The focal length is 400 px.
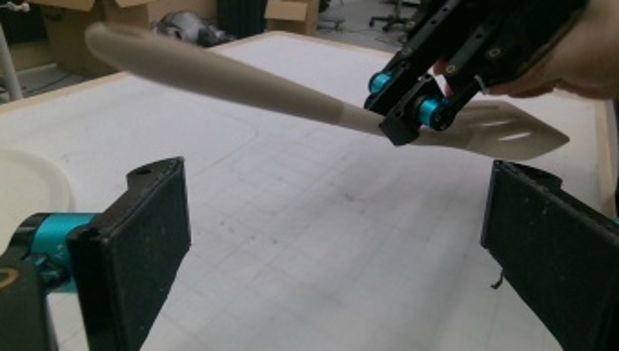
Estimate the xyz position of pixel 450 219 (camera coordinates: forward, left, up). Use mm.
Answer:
(284, -100, -31)

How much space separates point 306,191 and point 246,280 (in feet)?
0.32

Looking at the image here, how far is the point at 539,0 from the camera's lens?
0.661ft

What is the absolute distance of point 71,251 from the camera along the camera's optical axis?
0.06 metres

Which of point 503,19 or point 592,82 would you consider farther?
point 592,82

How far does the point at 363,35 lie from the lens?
3.42 metres

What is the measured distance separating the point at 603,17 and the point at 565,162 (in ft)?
0.63

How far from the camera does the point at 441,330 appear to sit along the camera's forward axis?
203 mm

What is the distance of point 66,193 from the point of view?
0.26 m

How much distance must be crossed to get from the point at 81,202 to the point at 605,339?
285mm

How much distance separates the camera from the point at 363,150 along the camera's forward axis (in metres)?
0.36

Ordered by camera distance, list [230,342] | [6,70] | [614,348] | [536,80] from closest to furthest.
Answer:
1. [614,348]
2. [230,342]
3. [536,80]
4. [6,70]

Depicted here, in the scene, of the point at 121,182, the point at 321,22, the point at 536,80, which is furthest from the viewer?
the point at 321,22

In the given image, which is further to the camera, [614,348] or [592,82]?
[592,82]

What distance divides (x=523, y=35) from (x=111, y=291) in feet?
0.72

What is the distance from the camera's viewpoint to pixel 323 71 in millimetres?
545

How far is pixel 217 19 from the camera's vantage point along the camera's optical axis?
3098mm

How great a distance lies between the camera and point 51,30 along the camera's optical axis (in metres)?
2.09

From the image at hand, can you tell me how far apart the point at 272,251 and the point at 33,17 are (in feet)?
8.45

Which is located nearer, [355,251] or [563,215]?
[563,215]

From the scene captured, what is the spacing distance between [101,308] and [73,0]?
2280mm

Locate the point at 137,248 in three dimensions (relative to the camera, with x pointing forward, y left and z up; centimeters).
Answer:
(7.3, 3.2, -1.4)

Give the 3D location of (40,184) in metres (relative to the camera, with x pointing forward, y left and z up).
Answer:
(0.262, 0.184, -0.006)
